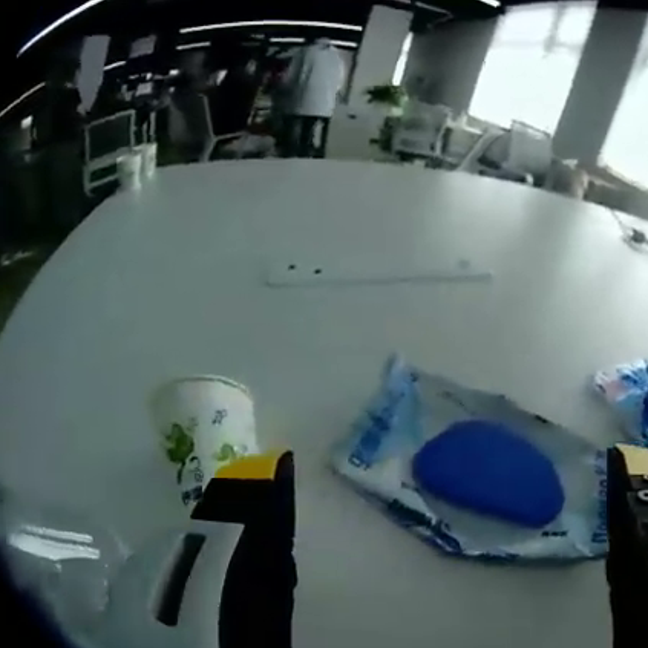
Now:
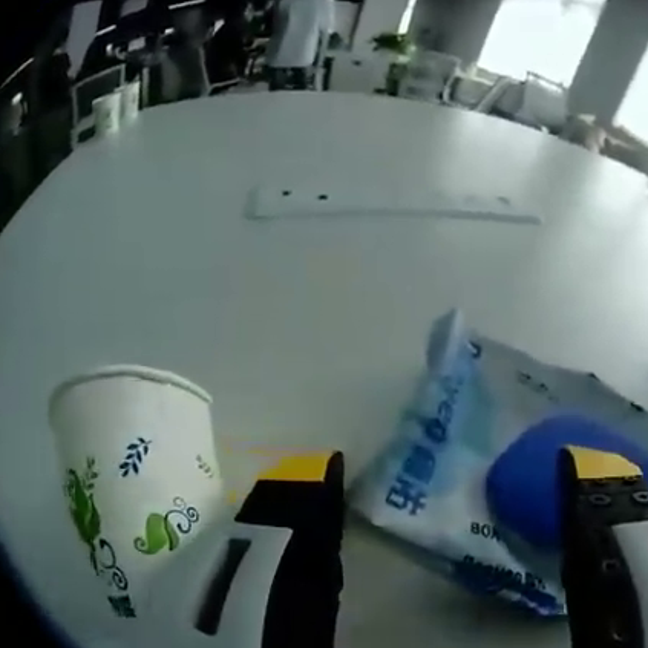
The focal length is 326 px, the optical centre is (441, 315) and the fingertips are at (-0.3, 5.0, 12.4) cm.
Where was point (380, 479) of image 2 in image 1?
[346, 447]
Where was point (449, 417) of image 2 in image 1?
[391, 416]
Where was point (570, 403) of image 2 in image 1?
[483, 414]
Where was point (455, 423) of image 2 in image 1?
[396, 419]
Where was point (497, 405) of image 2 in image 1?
[426, 411]
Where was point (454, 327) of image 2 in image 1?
[396, 364]
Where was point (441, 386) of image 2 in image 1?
[386, 398]
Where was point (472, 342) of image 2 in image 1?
[411, 372]
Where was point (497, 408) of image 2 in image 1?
[425, 413]
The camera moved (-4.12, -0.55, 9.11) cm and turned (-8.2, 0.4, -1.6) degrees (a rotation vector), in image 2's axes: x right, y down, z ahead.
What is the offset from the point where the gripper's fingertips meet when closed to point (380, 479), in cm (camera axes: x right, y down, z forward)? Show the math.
Match in image 1: (346, 447)
Lens distortion: significant, but it mostly cancels in the depth
With the camera's turn undone = (346, 447) rotated by (8.2, -0.4, 1.6) degrees = (345, 393)
Disparity in y = 393 - 479 = -86 px
Pixels from centre = 393 - 315 = 78 px
Depth = (focal length · move down - pixels from centre · move ahead) / disparity = (326 · (-0.55) - 78 · 9.11) / (-86) = (-179.3 - 710.58) / (-86) = -889.88 / (-86) = 10.3 cm
Right of the camera ≈ -2.2 cm
Down from the camera ≈ 5.8 cm
From the fingertips = (right, down, depth) - fingertips = (-2.2, 5.8, 10.3) - (-0.3, 5.0, 12.4) = (-1.9, 0.8, -2.1) cm
Would the fingertips close on that exact spot? yes
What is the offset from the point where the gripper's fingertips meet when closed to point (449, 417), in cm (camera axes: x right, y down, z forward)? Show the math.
Match in image 1: (391, 416)
Lens distortion: small
With the camera's turn undone = (391, 416) rotated by (8.2, -0.4, 1.6) degrees = (388, 365)
Disparity in x = 388 - 449 = -61 px
Pixels from centre = 388 - 441 = -53 px
Depth = (focal length · move right - pixels from centre · move ahead) / disparity = (326 · (-4.12) - (-53) · 9.11) / (-61) = (-1343.12 - (-482.83)) / (-61) = -860.29 / (-61) = 14.1 cm
Right of the camera = (x - centre x) · depth / focal length = (449 - 441) · 14.1 / 326 = 0.3 cm
Down from the camera = (y - centre y) · depth / focal length = (417 - 315) · 14.1 / 326 = 4.4 cm
From the fingertips = (right, down, depth) - fingertips = (0.3, 4.4, 14.1) - (-0.3, 5.0, 12.4) = (0.6, -0.6, 1.7) cm
Would the fingertips close on that exact spot? no
